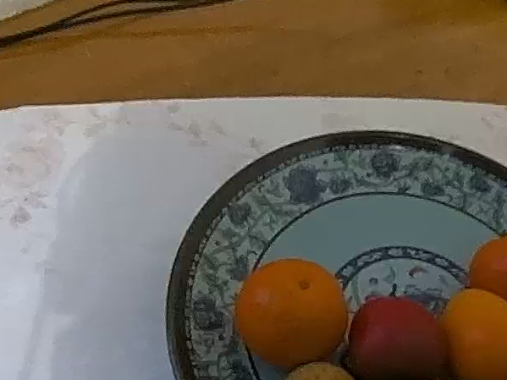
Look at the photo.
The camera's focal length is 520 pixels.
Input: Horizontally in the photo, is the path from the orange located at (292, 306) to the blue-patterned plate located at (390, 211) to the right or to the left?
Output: Right
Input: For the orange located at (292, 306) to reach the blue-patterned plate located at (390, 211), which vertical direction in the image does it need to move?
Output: Up
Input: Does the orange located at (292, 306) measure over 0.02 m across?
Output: Yep
